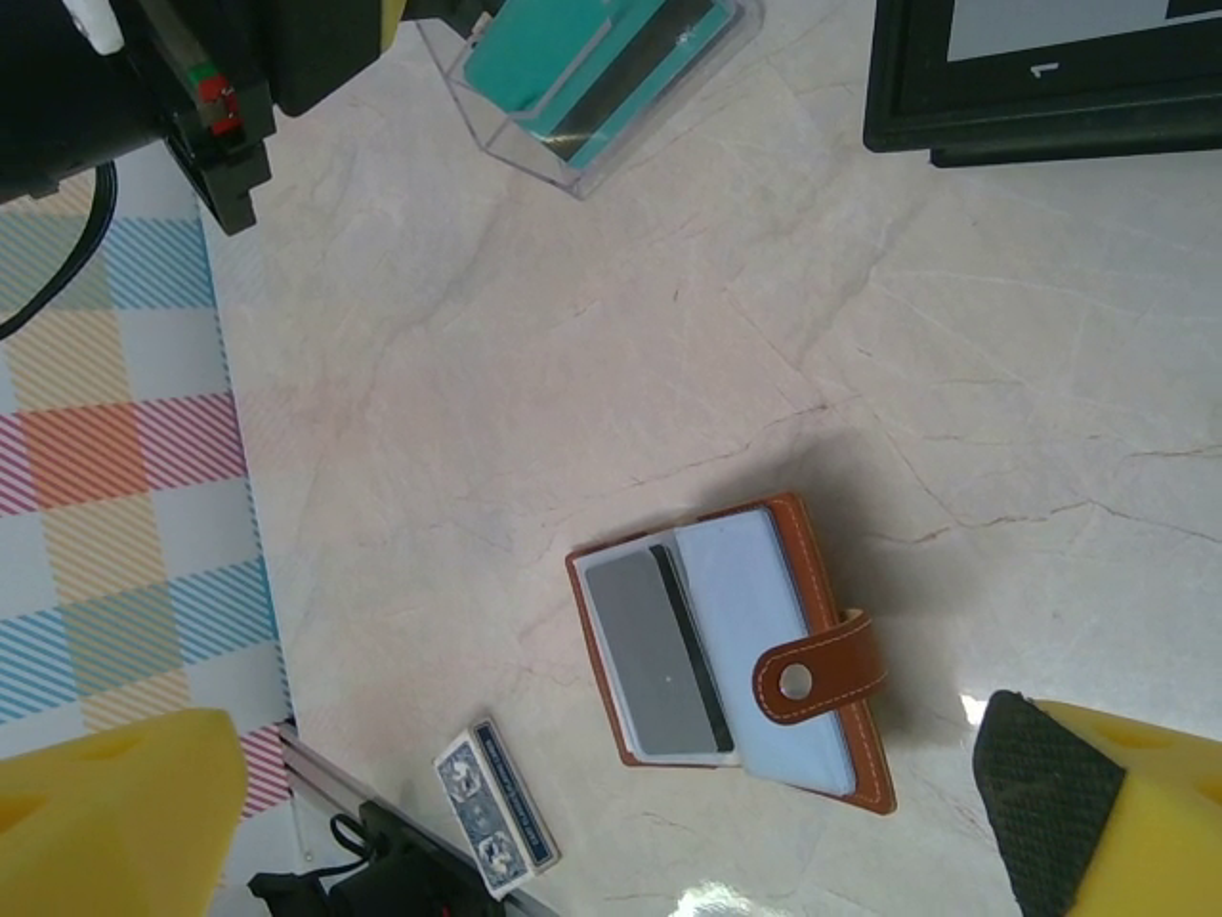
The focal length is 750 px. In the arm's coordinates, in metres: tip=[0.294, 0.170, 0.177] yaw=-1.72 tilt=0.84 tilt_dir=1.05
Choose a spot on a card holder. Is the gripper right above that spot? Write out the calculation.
Card holder: pixel (833, 667)
Spot straight below the gripper: (1049, 504)
Offset right in the picture ~ -0.039 m
Offset up in the picture ~ -0.046 m
Picture right, in the arm's axes = (cos(yaw), sin(yaw)) = (cos(-1.72), sin(-1.72)) = (-0.149, -0.989)
Picture up, in the arm's axes = (-sin(yaw), cos(yaw)) = (0.989, -0.149)
Move = offset right * picture right + offset up * picture up = -0.039 * (-0.149, -0.989) + (-0.046) * (0.989, -0.149) = (-0.040, 0.045) m
Target = tip + move = (0.294, 0.170) + (-0.040, 0.045) = (0.254, 0.215) m
Distance to move = sqrt((-0.040)**2 + 0.045**2) = 0.060 m
Lined up (within 0.02 m)? 0.060 >= 0.02, so no
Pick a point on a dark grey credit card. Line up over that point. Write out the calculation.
Dark grey credit card: pixel (638, 600)
Spot straight below the gripper: (1049, 504)
Offset right in the picture ~ -0.148 m
Offset up in the picture ~ -0.065 m
Picture right, in the arm's axes = (cos(yaw), sin(yaw)) = (cos(-1.72), sin(-1.72)) = (-0.149, -0.989)
Picture up, in the arm's axes = (-sin(yaw), cos(yaw)) = (0.989, -0.149)
Move = offset right * picture right + offset up * picture up = -0.148 * (-0.149, -0.989) + (-0.065) * (0.989, -0.149) = (-0.042, 0.156) m
Target = tip + move = (0.294, 0.170) + (-0.042, 0.156) = (0.252, 0.326) m
Distance to move = sqrt((-0.042)**2 + 0.156**2) = 0.162 m
Lined up before the move (within 0.02 m)? 0.162 >= 0.02, so no
